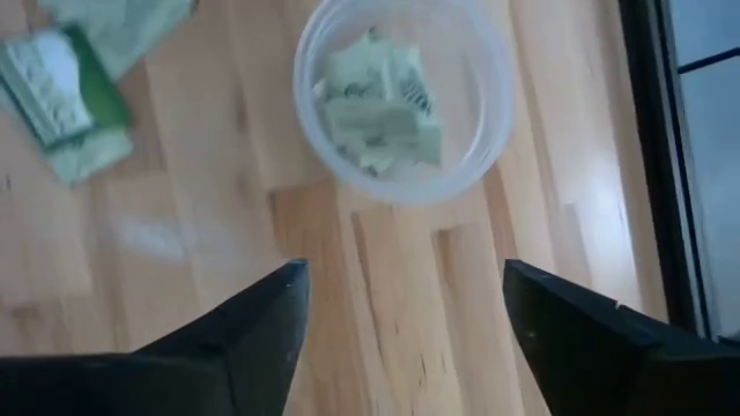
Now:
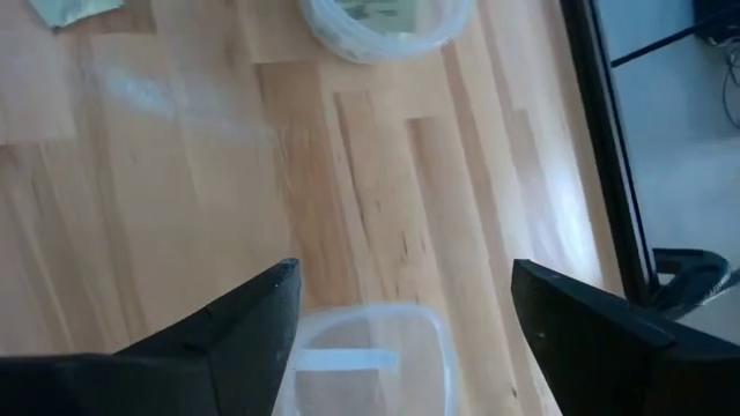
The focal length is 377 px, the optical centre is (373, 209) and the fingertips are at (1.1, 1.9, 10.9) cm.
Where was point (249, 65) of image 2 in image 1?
[262, 193]
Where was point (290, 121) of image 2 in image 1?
[304, 248]
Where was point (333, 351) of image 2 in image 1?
out of view
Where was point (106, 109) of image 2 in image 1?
[120, 257]
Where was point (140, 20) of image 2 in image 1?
[150, 159]
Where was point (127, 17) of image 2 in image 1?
[138, 157]
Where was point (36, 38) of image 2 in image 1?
[55, 195]
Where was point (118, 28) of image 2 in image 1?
[131, 170]
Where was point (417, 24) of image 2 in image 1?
[442, 155]
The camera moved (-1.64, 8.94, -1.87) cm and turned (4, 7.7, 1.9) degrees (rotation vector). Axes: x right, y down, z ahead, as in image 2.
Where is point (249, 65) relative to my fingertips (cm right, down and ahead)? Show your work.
Same point in image 1: (262, 193)
Lens distortion: small
Corrected for the turn = (262, 193) rotated by (-4, -7.7, -1.9) degrees = (204, 224)
Parallax in y = 224 - 65 = 159 px
Pixels from centre = 224 - 209 = 15 px
Depth = (focal length * move down - pixels from centre * move ahead) / parallax = (377 * 8.94 - 15 * (-1.87)) / 159 = (3370.38 - (-28.05)) / 159 = 3398.43 / 159 = 21.4 cm
Right of the camera = (x - centre x) * depth / focal length = (249 - 373) * 21.4 / 377 = -7.0 cm
Down from the camera = (y - centre y) * depth / focal length = (65 - 209) * 21.4 / 377 = -8.2 cm
From the fingertips = (right, down, depth) - fingertips = (-7.0, -8.2, 21.4) - (1.1, 1.9, 10.9) = (-8.1, -10.1, 10.5) cm
Would closing now pinch that exact spot? no
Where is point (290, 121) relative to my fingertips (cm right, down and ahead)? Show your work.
Same point in image 1: (304, 248)
Lens distortion: small
Corrected for the turn = (304, 248) rotated by (-4, -7.7, -1.9) degrees = (251, 280)
Parallax in y = 280 - 121 = 159 px
Pixels from centre = 280 - 209 = 71 px
Depth = (focal length * move down - pixels from centre * move ahead) / parallax = (377 * 8.94 - 71 * (-1.87)) / 159 = (3370.38 - (-132.77)) / 159 = 3503.15 / 159 = 22.0 cm
Right of the camera = (x - centre x) * depth / focal length = (290 - 373) * 22.0 / 377 = -4.8 cm
Down from the camera = (y - centre y) * depth / focal length = (121 - 209) * 22.0 / 377 = -5.1 cm
From the fingertips = (right, down, depth) - fingertips = (-4.8, -5.1, 22.0) - (1.1, 1.9, 10.9) = (-5.9, -7.0, 11.1) cm
Would closing now pinch that exact spot? no
